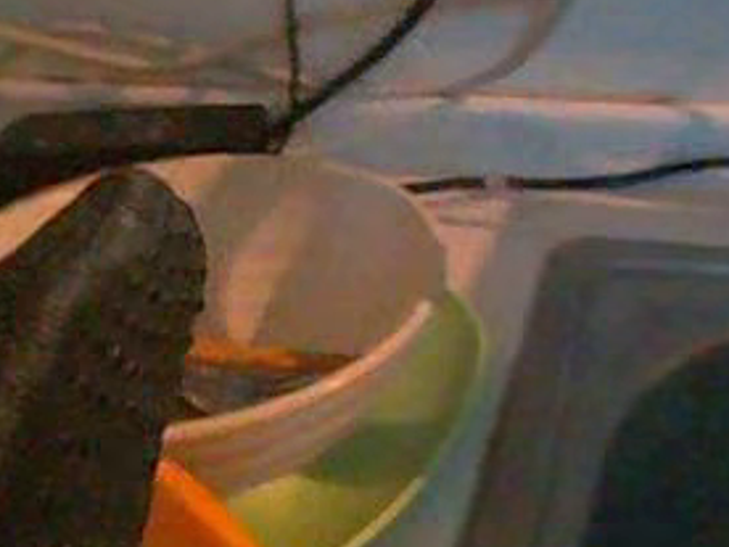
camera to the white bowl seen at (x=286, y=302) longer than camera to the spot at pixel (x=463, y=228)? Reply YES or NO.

NO.

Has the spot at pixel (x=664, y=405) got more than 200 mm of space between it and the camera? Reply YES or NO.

YES.

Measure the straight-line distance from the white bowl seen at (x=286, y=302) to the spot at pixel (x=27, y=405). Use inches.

12.0 in.

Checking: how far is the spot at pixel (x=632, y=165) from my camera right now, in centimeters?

47.7 cm.

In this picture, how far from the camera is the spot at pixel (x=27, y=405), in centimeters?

7.1 cm.

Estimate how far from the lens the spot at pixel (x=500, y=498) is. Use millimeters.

329 mm.

